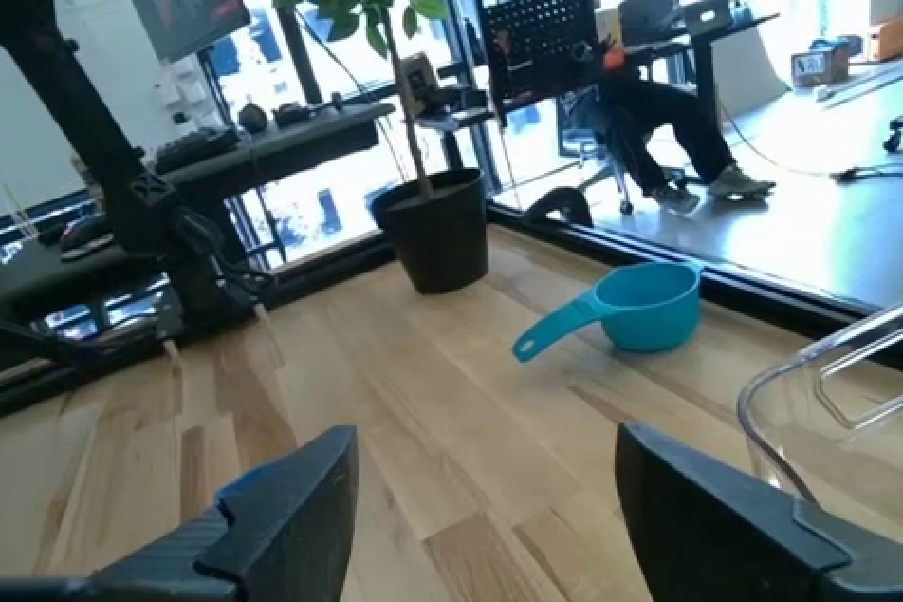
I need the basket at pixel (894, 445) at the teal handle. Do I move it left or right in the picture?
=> left
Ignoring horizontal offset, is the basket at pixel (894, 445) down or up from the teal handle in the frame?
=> down
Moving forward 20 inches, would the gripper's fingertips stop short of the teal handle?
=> nope
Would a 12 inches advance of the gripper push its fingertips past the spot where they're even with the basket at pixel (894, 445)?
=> yep
